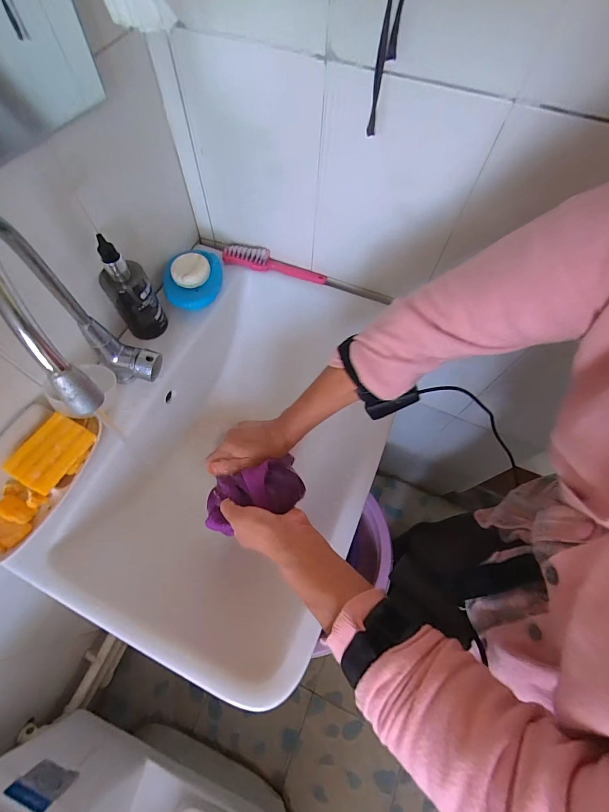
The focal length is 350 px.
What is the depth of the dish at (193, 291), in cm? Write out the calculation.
Opposite edges: (194, 248), (194, 311)
Physical size parallel to the image plane ≈ 10.8 cm
Size in the image = 311 − 248 = 63 px
Distance from the camera = focal length × physical size / size in the image = 350 × 10.8 / 63 = 60.0 cm
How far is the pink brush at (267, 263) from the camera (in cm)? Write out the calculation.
Opposite edges: (221, 254), (328, 277)
Physical size parallel to the image plane ≈ 19.9 cm
Size in the image = √((328 − 221)² + (277 − 254)²) = 109 px
Distance from the camera = focal length × physical size / size in the image = 350 × 19.9 / 109 = 63.9 cm
